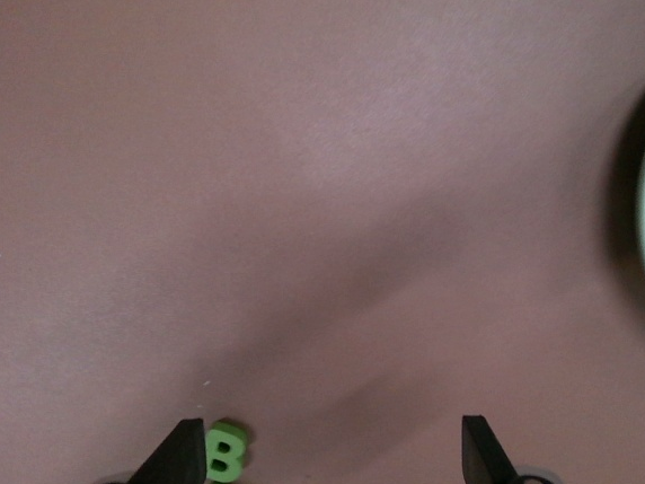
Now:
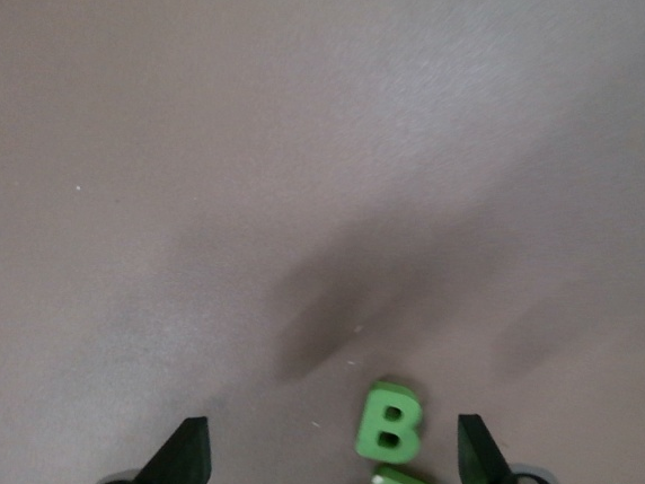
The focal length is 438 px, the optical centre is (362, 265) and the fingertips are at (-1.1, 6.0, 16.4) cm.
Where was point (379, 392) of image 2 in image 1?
[215, 431]
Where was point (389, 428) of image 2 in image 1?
[220, 457]
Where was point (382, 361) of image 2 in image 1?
[222, 407]
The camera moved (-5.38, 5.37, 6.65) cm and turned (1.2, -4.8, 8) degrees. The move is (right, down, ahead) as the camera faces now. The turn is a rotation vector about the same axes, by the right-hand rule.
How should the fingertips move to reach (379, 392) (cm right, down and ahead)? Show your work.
Same point in image 1: (215, 431)
Lens distortion: small
Corrected for the turn = (215, 431) rotated by (-1.2, 4.8, -8) degrees = (278, 454)
Parallax in x = 278 - 379 = -101 px
Pixels from centre = 278 - 362 = -84 px
Depth = (focal length * move right - pixels from centre * move ahead) / parallax = (438 * (-5.38) - (-84) * 6.65) / (-101) = (-2356.44 - (-558.6)) / (-101) = -1797.84 / (-101) = 17.8 cm
Right of the camera = (x - centre x) * depth / focal length = (379 - 362) * 17.8 / 438 = 0.7 cm
Down from the camera = (y - centre y) * depth / focal length = (392 - 265) * 17.8 / 438 = 5.2 cm
Offset = (right, down, depth) - fingertips = (0.7, 5.2, 17.8) - (-1.1, 6.0, 16.4) = (1.8, -0.8, 1.4) cm
Between the fingers? maybe
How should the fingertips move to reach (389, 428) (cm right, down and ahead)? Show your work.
Same point in image 1: (220, 457)
Lens distortion: small
Corrected for the turn = (220, 457) rotated by (-1.2, 4.8, -8) degrees = (286, 479)
Parallax in x = 286 - 389 = -103 px
Pixels from centre = 286 - 362 = -76 px
Depth = (focal length * move right - pixels from centre * move ahead) / parallax = (438 * (-5.38) - (-76) * 6.65) / (-103) = (-2356.44 - (-505.4)) / (-103) = -1851.04 / (-103) = 18.0 cm
Right of the camera = (x - centre x) * depth / focal length = (389 - 362) * 18.0 / 438 = 1.1 cm
Down from the camera = (y - centre y) * depth / focal length = (428 - 265) * 18.0 / 438 = 6.7 cm
Offset = (right, down, depth) - fingertips = (1.1, 6.7, 18.0) - (-1.1, 6.0, 16.4) = (2.2, 0.7, 1.6) cm
Between the fingers? no
